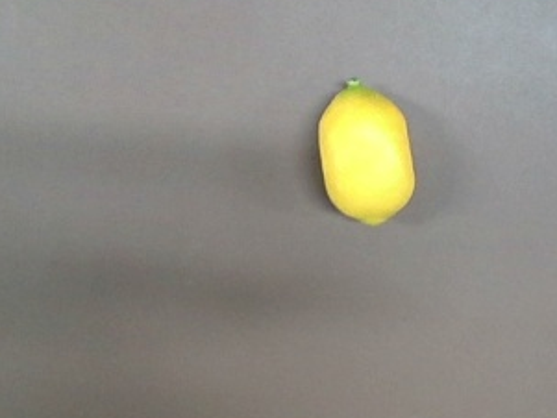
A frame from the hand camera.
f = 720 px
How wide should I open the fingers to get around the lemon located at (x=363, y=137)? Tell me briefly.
Roughly 2.2 in.
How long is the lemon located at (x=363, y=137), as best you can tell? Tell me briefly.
Probably 3.7 in.
